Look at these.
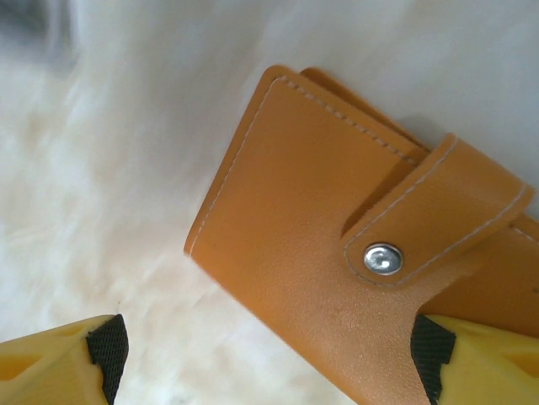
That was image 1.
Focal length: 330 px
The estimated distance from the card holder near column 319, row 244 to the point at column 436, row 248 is 0.03 m.
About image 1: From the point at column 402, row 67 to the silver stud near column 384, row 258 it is 0.05 m.
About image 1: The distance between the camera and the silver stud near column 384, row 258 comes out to 0.09 m.
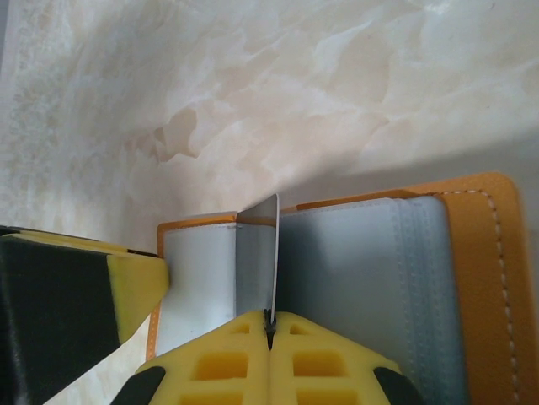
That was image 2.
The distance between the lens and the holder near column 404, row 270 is 0.08 m.
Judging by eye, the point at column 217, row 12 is 0.16 m from the camera.
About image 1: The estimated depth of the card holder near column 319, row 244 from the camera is 0.10 m.
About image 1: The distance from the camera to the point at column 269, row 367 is 0.13 m.
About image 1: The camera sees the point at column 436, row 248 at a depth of 0.08 m.
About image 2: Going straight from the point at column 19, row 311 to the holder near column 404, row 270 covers 0.12 m.
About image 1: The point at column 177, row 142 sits 0.12 m from the camera.
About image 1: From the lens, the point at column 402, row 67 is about 0.08 m away.
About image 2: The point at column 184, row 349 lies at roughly 0.07 m from the camera.
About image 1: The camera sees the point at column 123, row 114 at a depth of 0.13 m.
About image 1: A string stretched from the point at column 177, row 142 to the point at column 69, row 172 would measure 0.07 m.
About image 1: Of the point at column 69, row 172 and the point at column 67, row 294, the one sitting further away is the point at column 67, row 294.
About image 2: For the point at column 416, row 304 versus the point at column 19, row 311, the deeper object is the point at column 19, row 311.
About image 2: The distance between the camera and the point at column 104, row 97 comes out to 0.24 m.
